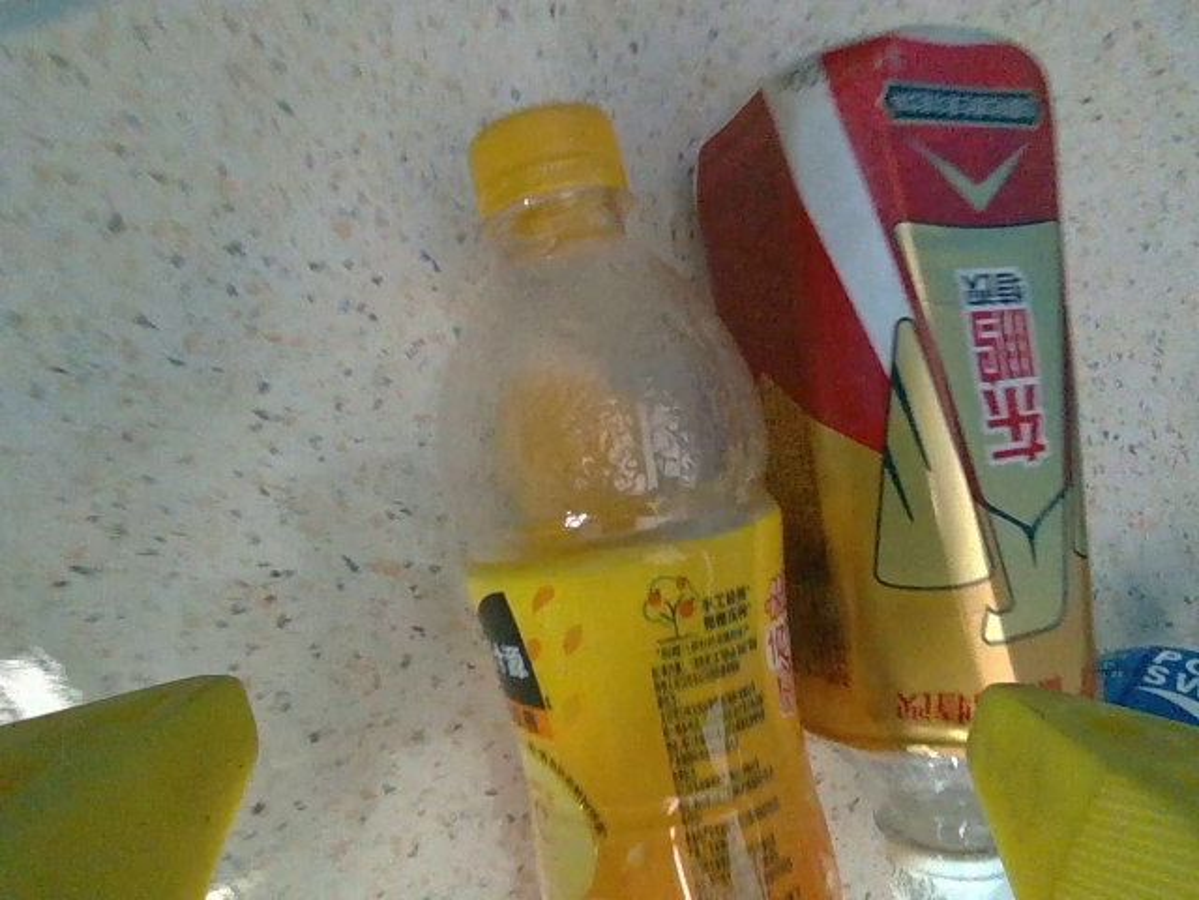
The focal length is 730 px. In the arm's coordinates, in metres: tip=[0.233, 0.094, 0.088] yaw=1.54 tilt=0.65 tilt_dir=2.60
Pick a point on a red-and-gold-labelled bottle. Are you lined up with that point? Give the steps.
Red-and-gold-labelled bottle: at (918, 415)
Going straight down, the gripper lands at: (550, 671)
Gap right in the image ~ 0.067 m
Gap up in the image ~ 0.044 m
Image right, in the arm's axes = (cos(yaw), sin(yaw)) = (cos(1.54), sin(1.54)) = (0.031, 1.000)
Image up, in the arm's axes = (-sin(yaw), cos(yaw)) = (-1.000, 0.031)
Move = gap right * image right + gap up * image up = 0.067 * (0.031, 1.000) + 0.044 * (-1.000, 0.031) = (-0.042, 0.068) m
Target = tip + move = (0.233, 0.094) + (-0.042, 0.068) = (0.191, 0.162) m
Length of the move = sqrt((-0.042)**2 + 0.068**2) = 0.080 m
Lined up (within 0.02 m)? 0.080 >= 0.02, so no
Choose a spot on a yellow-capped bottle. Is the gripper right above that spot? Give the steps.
Yellow-capped bottle: at (628, 621)
Going straight down, the gripper lands at: (550, 671)
Gap right in the image ~ 0.011 m
Gap up in the image ~ 0.008 m
Image right, in the arm's axes = (cos(yaw), sin(yaw)) = (cos(1.54), sin(1.54)) = (0.031, 1.000)
Image up, in the arm's axes = (-sin(yaw), cos(yaw)) = (-1.000, 0.031)
Move = gap right * image right + gap up * image up = 0.011 * (0.031, 1.000) + 0.008 * (-1.000, 0.031) = (-0.008, 0.011) m
Target = tip + move = (0.233, 0.094) + (-0.008, 0.011) = (0.225, 0.105) m
Length of the move = sqrt((-0.008)**2 + 0.011**2) = 0.014 m
Lined up (within 0.02 m)? 0.014 < 0.02, so yes
